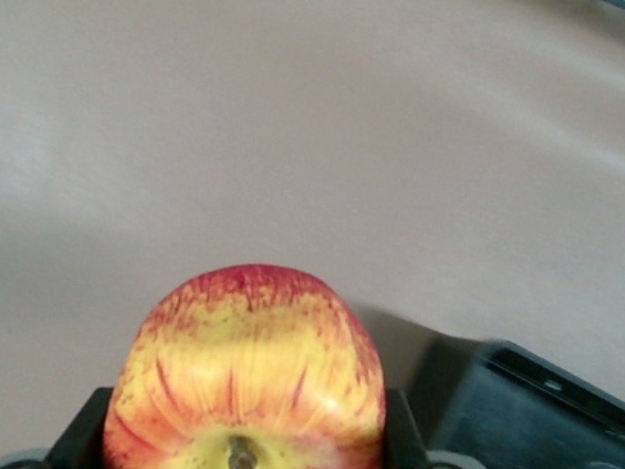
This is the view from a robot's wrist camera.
camera-to-spot at pixel column 518, row 61 minus camera-to-spot at pixel column 188, row 417, in centimeters?
Answer: About 30.7 cm.
How far is the spot at pixel column 35, row 190 from me, looking through this camera, in centimeters?
Answer: About 38.8 cm.
Please report the distance between the lens and the spot at pixel column 92, row 295. Use centimeters.
Answer: About 39.1 cm.
From the spot at pixel column 35, row 190, how far is the spot at pixel column 188, row 417, in centimeters?
Answer: About 32.0 cm.
How far away from the viewer does the spot at pixel column 570, row 112 sit, in centimeters?
Answer: About 43.0 cm.
